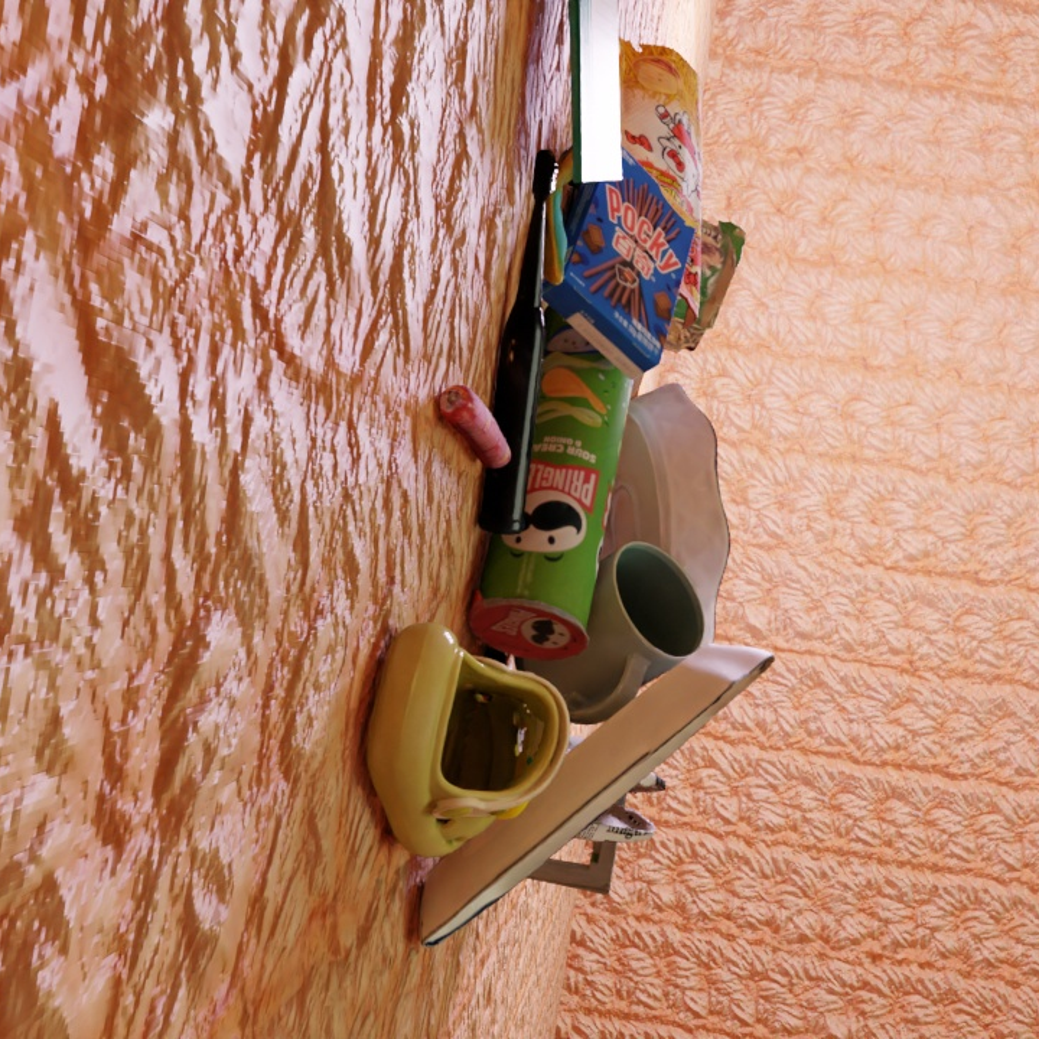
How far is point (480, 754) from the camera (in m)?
0.579
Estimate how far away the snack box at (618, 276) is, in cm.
85.7
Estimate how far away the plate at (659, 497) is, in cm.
95.3
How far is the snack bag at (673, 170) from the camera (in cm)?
100.3
